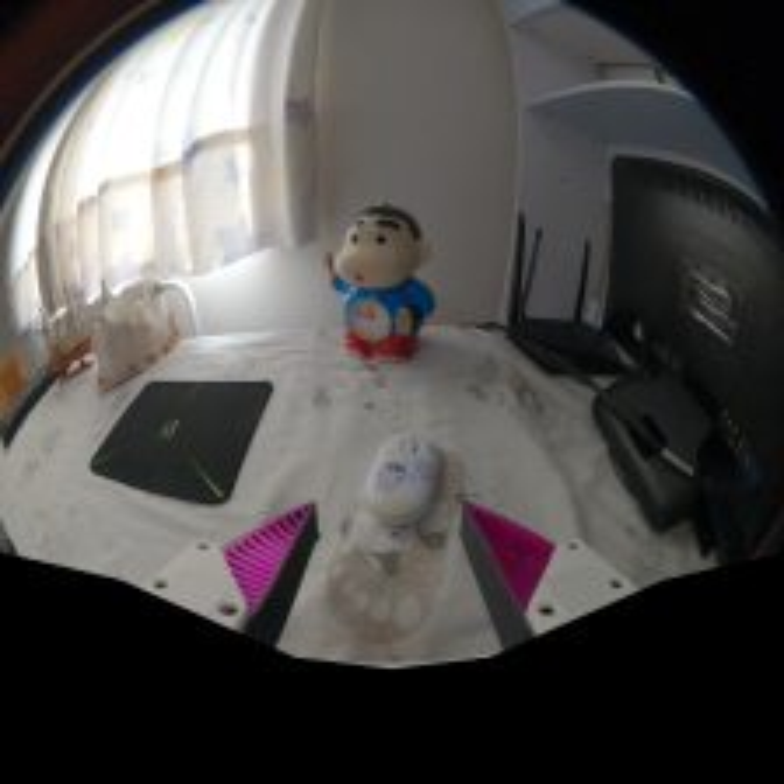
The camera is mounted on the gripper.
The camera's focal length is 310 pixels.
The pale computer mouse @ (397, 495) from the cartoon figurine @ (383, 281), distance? Roughly 10.1 inches.
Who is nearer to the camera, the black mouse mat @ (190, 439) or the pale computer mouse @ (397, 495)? That's the pale computer mouse.
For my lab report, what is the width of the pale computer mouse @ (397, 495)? 2.6 inches, roughly.
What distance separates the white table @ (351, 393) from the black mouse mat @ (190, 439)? 8.4 inches or so.
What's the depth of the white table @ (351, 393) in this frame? Close to 15.3 inches.
